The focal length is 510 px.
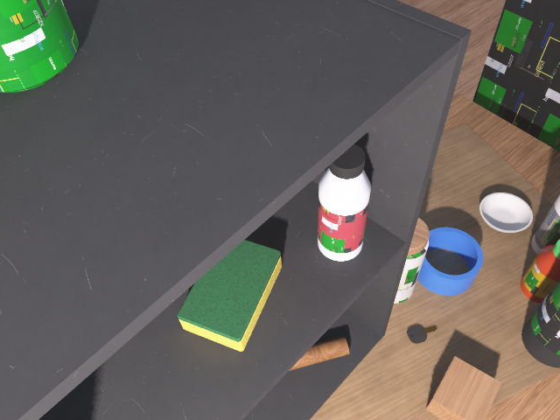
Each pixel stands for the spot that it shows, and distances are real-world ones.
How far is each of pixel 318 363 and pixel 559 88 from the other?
26.94 inches

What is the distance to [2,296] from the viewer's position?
24.2cm

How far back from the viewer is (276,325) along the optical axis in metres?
0.49

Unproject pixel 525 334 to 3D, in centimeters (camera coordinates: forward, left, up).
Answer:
(72.5, -33.8, -17.2)

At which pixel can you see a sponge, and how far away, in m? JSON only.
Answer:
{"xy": [232, 295], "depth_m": 0.478}

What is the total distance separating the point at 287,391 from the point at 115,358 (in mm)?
293

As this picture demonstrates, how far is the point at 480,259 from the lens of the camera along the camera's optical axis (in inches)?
29.97

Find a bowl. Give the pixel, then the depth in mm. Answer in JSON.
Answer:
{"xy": [506, 213], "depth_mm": 862}

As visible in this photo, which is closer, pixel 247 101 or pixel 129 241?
pixel 129 241

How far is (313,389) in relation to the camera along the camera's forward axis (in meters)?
0.69

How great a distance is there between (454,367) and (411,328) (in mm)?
91

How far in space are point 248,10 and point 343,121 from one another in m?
0.14

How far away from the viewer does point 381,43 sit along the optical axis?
345 mm

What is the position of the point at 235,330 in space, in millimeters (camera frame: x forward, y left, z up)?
(457, 40, -108)

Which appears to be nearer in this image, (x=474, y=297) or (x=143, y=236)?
(x=143, y=236)

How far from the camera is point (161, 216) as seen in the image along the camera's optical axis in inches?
10.51

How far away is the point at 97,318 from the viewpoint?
0.765ft

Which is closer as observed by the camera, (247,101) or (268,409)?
(247,101)

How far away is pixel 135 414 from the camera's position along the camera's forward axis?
1.459 feet
